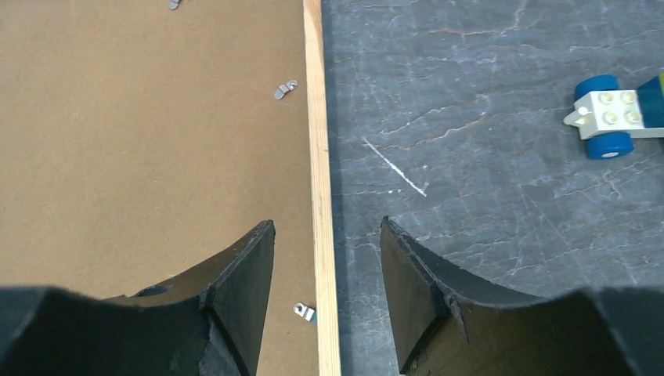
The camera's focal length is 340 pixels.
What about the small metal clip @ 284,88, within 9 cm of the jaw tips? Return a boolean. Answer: False
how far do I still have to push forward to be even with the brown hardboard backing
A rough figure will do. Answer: Around 13 cm.
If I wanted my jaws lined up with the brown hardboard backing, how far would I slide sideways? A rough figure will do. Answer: Left 15 cm.
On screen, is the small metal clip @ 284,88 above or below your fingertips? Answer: Above.
